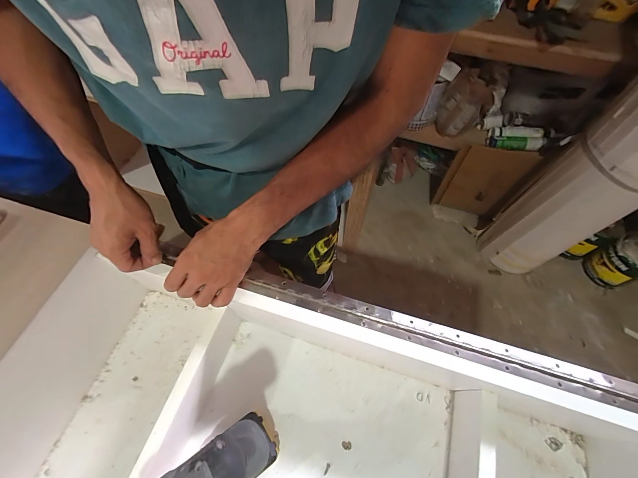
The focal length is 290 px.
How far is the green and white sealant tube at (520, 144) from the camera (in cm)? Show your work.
Edge pixels: (486, 142), (545, 144)
Real size ≈ 21.2 cm
Size in the image = √((545 − 486)² + (144 − 142)²) = 59 px
Depth = focal length × real size / size in the image = 290 × 21.2 / 59 = 104.2 cm
